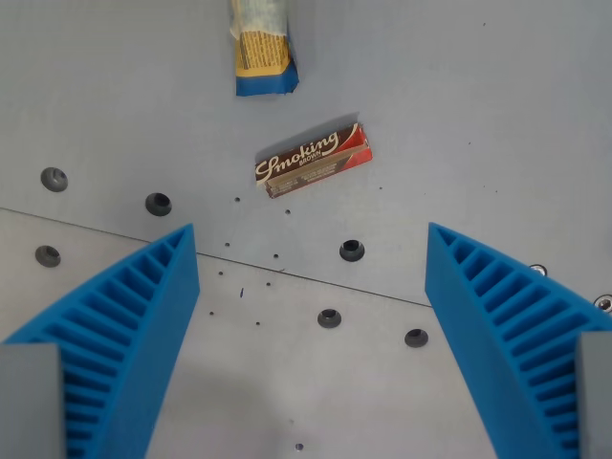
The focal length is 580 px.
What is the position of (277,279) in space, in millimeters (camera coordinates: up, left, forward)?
(-33, 23, 428)

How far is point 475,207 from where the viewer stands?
40.2 centimetres

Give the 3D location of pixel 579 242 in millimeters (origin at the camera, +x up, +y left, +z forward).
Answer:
(-5, -192, 415)

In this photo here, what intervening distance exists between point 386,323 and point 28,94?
0.295 m

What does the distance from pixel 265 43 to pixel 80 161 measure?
153 mm

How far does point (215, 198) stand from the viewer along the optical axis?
40.1cm

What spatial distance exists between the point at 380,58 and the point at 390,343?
21.7cm

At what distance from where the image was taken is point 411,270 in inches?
16.73

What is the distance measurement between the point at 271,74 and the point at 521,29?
0.154m

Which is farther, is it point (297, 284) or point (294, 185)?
point (297, 284)

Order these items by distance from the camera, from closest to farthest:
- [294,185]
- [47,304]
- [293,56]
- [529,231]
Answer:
1. [293,56]
2. [294,185]
3. [529,231]
4. [47,304]

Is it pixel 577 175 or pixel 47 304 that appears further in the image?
pixel 47 304

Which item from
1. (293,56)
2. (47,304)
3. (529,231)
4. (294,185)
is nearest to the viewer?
(293,56)

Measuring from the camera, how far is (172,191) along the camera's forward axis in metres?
0.399

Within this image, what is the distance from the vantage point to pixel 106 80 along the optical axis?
0.366m

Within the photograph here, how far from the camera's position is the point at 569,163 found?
388mm

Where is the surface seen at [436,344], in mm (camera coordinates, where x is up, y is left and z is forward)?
(-85, -99, 453)

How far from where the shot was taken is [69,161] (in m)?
0.390

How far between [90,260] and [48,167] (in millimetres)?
73

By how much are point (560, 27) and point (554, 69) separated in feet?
0.081

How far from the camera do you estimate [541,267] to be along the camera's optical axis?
1.387ft

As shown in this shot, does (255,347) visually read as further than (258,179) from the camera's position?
Yes

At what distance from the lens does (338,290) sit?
43.2cm
